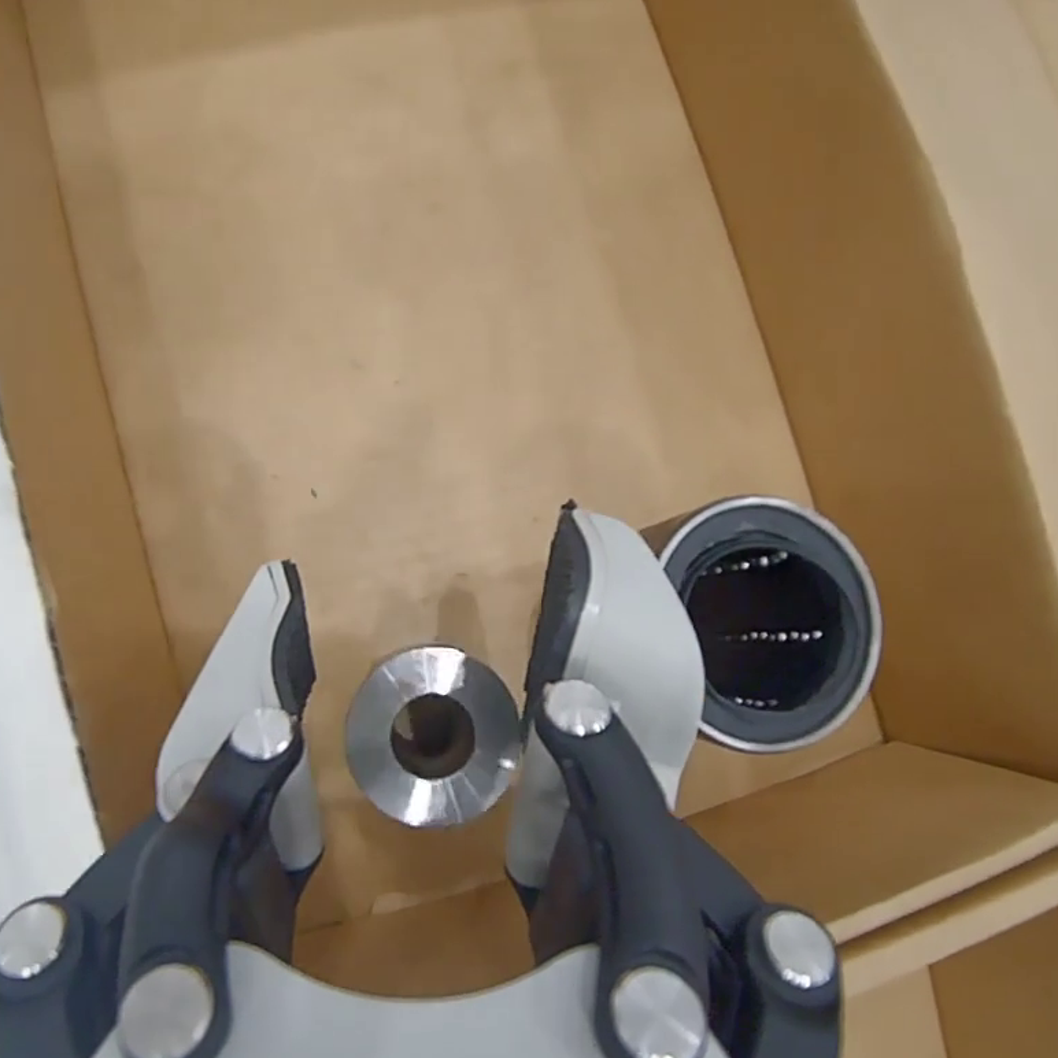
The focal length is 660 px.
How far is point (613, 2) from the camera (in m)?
0.216
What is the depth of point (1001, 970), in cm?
17.5
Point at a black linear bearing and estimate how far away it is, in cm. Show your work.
Pixel: (774, 635)
Opposite edges: (748, 498), (809, 743)
Size in the image = √((809 − 748)² + (743 − 498)²) = 252 px
Actual size ≈ 5.1 cm
Distance = focal length × actual size / size in the image = 660 × 5.1 / 252 = 13.4 cm
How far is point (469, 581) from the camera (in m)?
0.196
